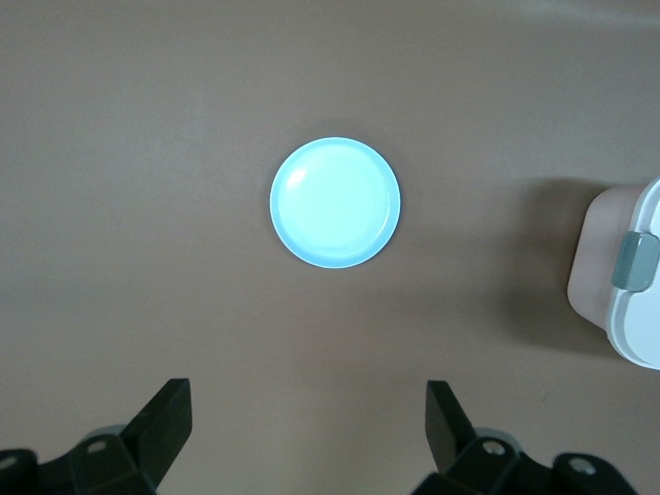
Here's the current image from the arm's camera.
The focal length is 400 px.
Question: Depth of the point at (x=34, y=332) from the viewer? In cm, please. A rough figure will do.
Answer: 62

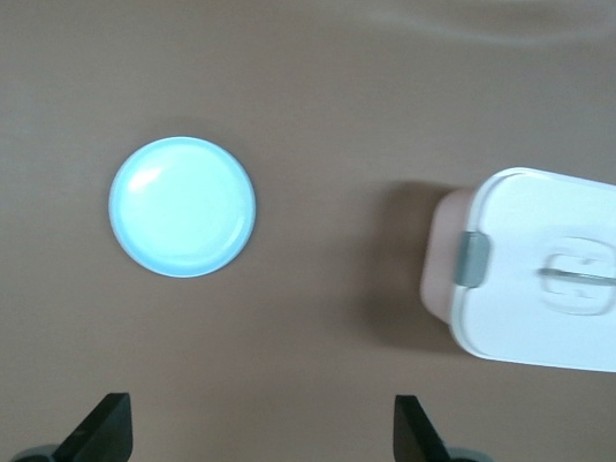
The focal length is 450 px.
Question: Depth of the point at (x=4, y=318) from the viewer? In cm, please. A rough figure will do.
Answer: 56

